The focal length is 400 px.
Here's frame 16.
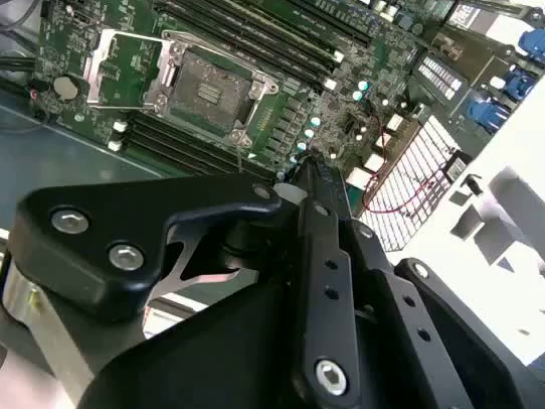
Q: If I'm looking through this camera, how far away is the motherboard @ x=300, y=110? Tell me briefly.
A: 347 mm, roughly.
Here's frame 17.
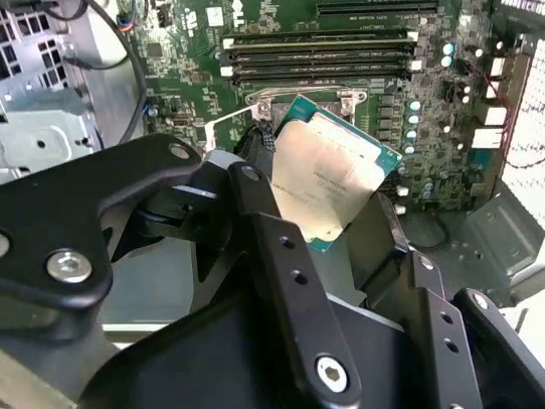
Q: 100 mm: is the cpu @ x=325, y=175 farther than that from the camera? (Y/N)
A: Y
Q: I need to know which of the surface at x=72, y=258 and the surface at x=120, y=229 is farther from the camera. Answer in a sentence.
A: The surface at x=120, y=229 is more distant.
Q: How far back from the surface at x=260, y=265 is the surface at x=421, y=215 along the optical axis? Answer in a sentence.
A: The surface at x=421, y=215 sits 307 mm further back.
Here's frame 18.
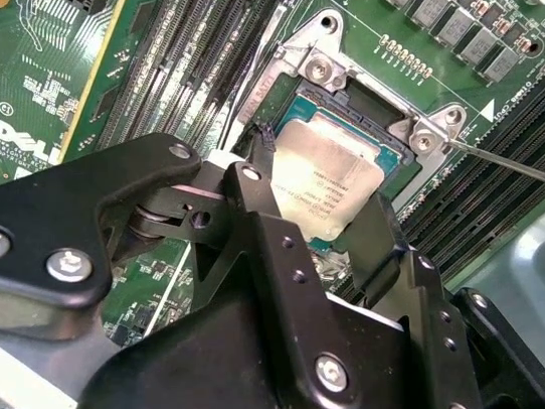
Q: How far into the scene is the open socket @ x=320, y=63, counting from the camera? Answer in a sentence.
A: Its depth is about 131 mm.
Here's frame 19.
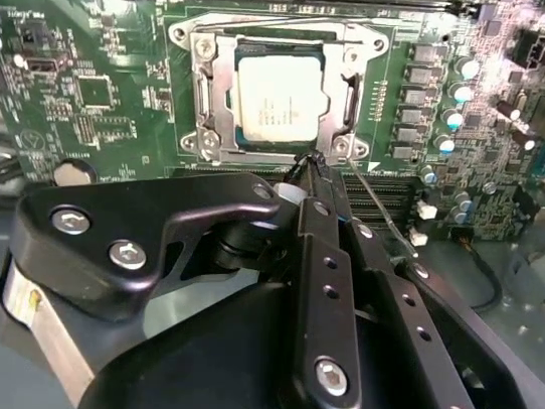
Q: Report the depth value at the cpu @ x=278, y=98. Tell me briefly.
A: Estimated at 196 mm.
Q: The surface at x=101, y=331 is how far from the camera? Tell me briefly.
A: 71 mm or so.
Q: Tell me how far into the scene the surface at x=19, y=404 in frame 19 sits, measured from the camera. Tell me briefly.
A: Approximately 165 mm.
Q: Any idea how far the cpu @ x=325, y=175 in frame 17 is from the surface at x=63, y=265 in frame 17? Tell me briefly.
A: approx 104 mm
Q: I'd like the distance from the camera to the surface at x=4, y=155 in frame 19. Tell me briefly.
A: Close to 243 mm.
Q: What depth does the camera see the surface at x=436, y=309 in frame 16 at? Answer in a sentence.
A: It's 107 mm away.
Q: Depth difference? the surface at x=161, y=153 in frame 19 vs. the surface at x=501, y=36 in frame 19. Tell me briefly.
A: About 38 mm further away.
